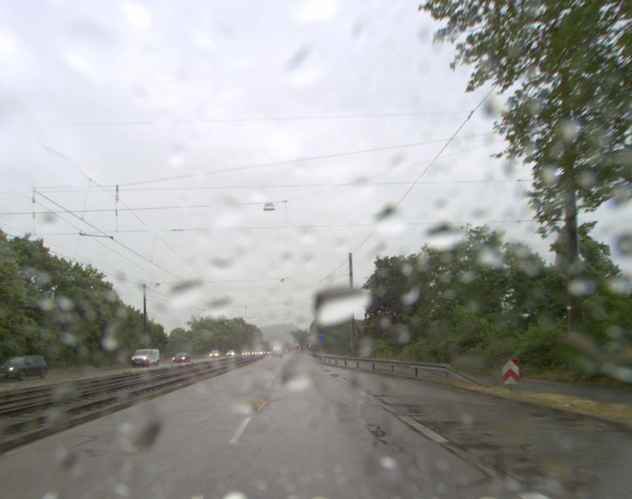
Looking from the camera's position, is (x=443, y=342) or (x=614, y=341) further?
(x=443, y=342)

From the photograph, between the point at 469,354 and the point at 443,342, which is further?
the point at 443,342

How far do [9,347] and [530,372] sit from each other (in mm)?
39442

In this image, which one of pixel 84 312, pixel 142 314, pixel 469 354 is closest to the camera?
pixel 469 354

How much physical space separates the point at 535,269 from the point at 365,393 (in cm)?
1883

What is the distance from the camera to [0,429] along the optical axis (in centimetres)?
950

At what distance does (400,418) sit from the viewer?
34.3 ft

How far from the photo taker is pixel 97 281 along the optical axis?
187ft

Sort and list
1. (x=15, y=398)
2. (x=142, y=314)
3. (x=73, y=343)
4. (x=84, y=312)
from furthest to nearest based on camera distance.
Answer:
(x=142, y=314) > (x=84, y=312) > (x=73, y=343) > (x=15, y=398)

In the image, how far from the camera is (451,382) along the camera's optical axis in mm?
18474

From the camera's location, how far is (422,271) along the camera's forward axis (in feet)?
116

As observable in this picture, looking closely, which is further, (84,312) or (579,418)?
(84,312)

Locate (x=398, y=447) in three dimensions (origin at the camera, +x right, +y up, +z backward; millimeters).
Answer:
(1275, -3015, -7195)

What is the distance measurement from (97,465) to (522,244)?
29.8 m

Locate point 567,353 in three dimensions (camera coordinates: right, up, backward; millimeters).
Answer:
(9712, -4080, -19110)

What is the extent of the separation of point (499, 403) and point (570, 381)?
6608mm

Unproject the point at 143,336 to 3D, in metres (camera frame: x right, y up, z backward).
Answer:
(-27.30, -13.52, -74.54)

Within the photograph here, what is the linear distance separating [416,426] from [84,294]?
51.5m

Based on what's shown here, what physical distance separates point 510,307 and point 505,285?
2.01 metres

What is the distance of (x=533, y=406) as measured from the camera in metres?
12.1

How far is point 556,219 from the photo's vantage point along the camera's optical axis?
15.8 meters

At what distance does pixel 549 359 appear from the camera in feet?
68.0

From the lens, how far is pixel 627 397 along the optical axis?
512 inches
